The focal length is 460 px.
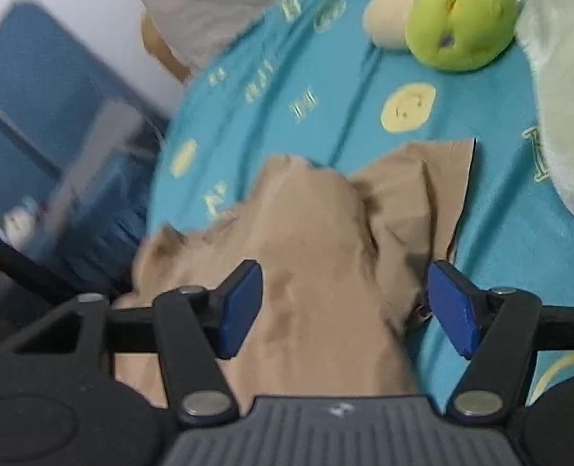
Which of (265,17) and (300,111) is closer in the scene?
(300,111)

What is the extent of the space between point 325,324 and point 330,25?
20.10 inches

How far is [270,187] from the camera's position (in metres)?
0.47

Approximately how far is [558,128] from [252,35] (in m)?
0.79

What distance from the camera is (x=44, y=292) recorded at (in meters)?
0.87

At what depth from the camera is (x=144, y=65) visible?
1.24 m

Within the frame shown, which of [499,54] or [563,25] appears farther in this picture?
[499,54]

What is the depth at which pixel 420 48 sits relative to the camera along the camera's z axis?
1.414 feet

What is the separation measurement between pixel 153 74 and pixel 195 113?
531mm

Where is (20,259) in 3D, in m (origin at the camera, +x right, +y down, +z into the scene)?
(-0.541, 0.072, 0.834)

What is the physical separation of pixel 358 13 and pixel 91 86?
36.64 inches

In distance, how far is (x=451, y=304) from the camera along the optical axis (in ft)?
0.37

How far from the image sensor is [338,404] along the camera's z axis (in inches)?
2.41

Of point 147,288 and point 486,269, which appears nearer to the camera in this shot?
point 486,269

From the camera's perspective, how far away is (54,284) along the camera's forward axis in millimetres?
883

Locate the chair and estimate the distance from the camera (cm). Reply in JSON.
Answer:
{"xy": [37, 122], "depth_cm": 128.1}

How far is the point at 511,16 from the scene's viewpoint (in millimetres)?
388

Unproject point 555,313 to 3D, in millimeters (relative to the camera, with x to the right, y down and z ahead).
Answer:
(57, 19, 88)
